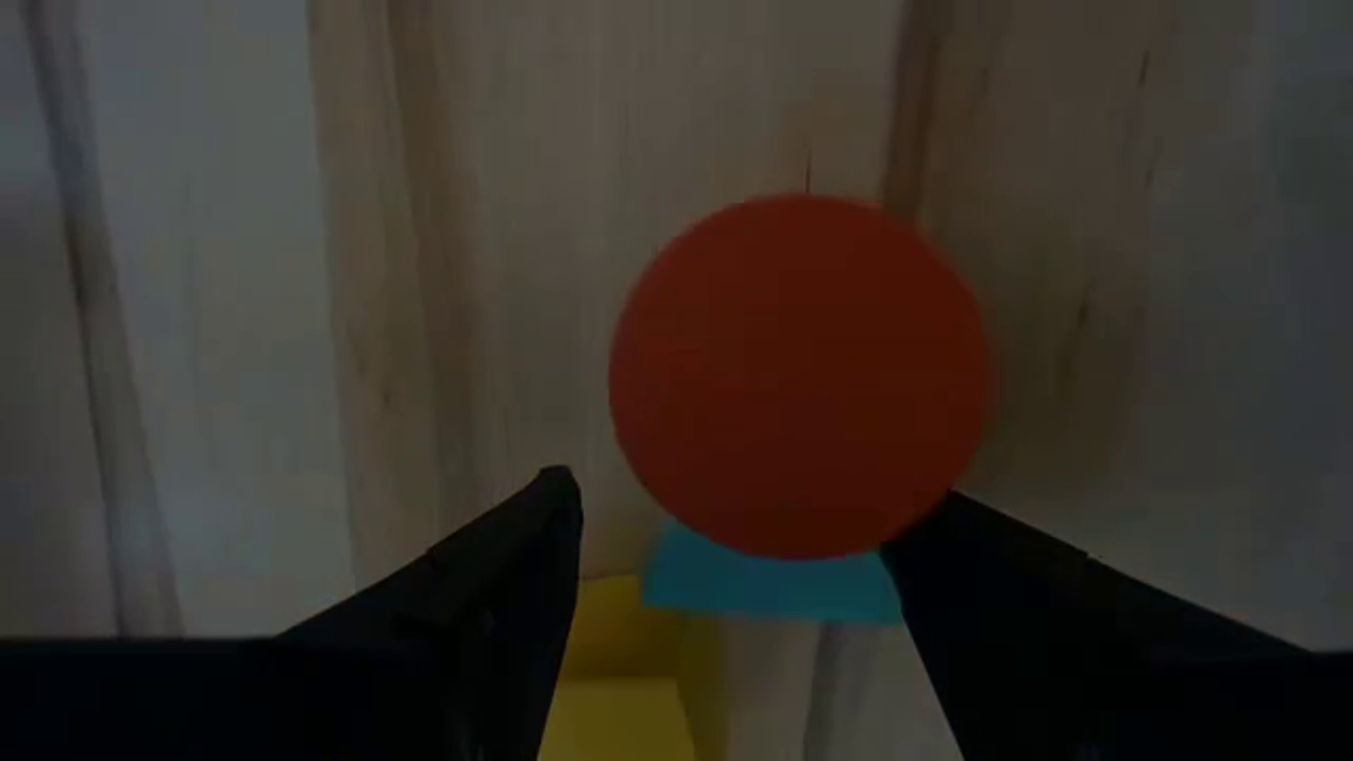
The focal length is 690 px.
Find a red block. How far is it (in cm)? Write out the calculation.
Position in the image: (800, 379)
Endpoints: (666, 509), (931, 245)
Size in the image = √((931 − 666)² + (509 − 245)²) = 374 px
Real size ≈ 2.9 cm
Distance = focal length × real size / size in the image = 690 × 2.9 / 374 = 5.4 cm
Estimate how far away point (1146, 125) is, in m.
0.099
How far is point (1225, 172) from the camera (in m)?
0.099
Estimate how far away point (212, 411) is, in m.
0.135
